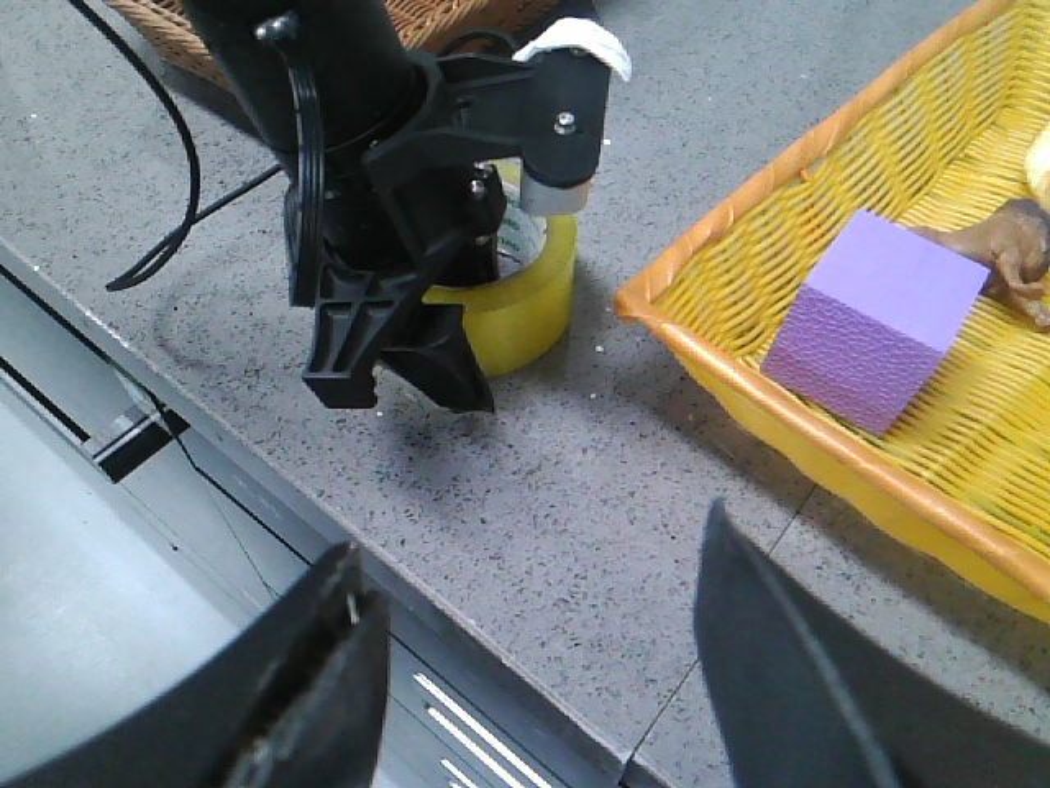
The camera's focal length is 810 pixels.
**When the wrist drifts left in the image from above the tape, is it going toward or away from the purple sponge block near <876, 316>?**
away from

**A crop window starts centred on the image; to move it farther from the brown basket near <173, 36>, should it slide right or left?**
right

**Moving the purple sponge block near <876, 316> only sideways to close the gap with the tape, does it go right or left?**
left

